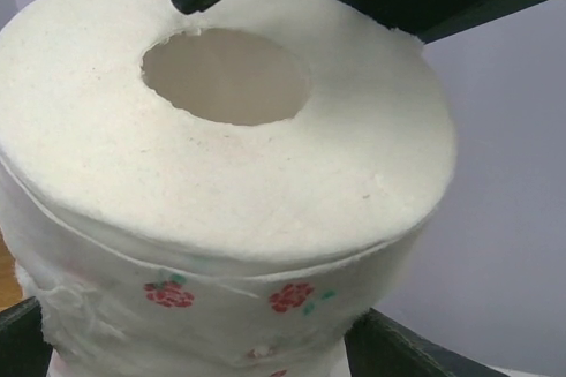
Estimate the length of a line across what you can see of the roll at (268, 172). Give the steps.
True span ≈ 10.0 cm
Opposite edges: (18, 267), (446, 106)
Span in pixels = √((446 - 18)² + (267 - 106)²) = 457 px
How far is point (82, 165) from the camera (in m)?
0.088
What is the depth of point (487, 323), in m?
0.565
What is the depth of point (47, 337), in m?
0.125
